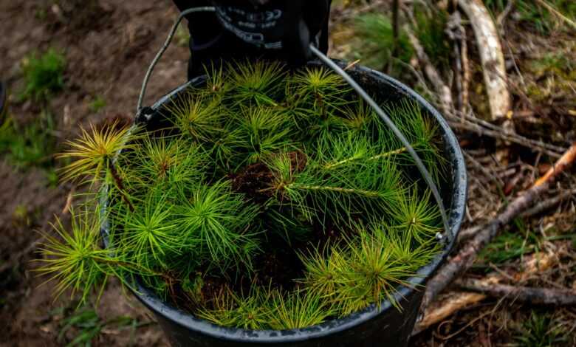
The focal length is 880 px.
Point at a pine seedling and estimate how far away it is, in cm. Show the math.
Pixel: (333, 188)
Edges: (266, 188), (401, 190)
Apparent span = √((401 - 266)² + (190 - 188)²) = 135 px
True span ≈ 12.7 cm
Depth = focal length × true span / apparent span = 880 × 12.7 / 135 = 82.8 cm
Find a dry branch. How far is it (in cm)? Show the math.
Pixel: (475, 297)
Edges: (412, 332), (555, 255)
Apparent span = √((555 - 412)² + (332 - 255)²) = 162 px
True span ≈ 19.4 cm
Depth = focal length × true span / apparent span = 880 × 19.4 / 162 = 105.4 cm
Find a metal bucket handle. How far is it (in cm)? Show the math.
Pixel: (351, 82)
Edges: (167, 38), (437, 186)
Apparent span = √((437 - 167)² + (186 - 38)²) = 308 px
True span ≈ 25.7 cm
Depth = focal length × true span / apparent span = 880 × 25.7 / 308 = 73.4 cm
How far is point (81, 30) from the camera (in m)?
1.53
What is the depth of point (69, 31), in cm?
153.5
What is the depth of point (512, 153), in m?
1.17
